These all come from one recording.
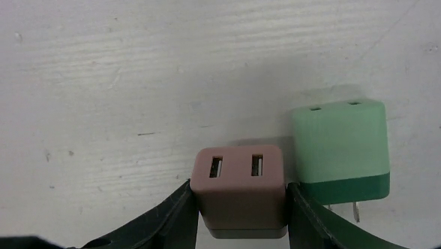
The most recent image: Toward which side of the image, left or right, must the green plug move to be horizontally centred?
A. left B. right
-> A
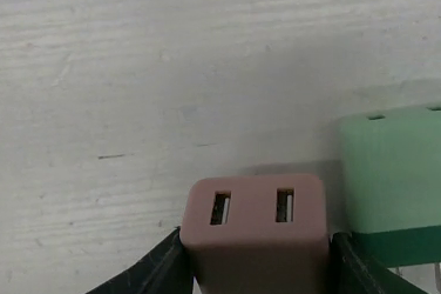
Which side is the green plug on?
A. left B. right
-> B
